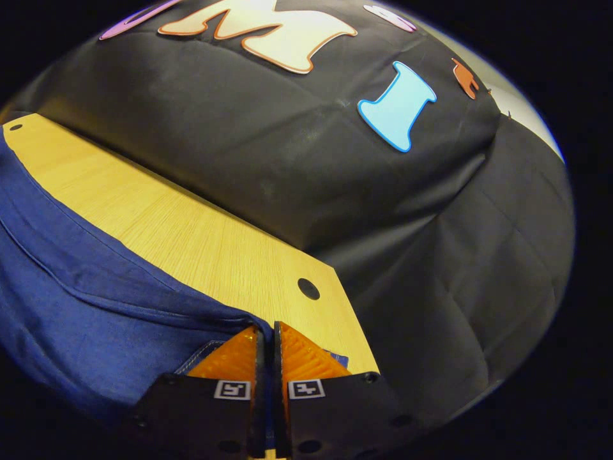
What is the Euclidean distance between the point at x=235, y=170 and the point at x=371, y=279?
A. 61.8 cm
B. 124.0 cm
A
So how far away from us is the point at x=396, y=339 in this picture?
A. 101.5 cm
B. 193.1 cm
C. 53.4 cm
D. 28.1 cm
C
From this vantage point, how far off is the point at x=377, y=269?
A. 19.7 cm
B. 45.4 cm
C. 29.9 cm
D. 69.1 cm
D
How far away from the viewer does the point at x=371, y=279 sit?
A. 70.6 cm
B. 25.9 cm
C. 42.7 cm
A
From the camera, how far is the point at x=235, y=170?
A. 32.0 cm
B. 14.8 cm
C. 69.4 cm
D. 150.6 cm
A
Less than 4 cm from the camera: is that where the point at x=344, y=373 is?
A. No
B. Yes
A
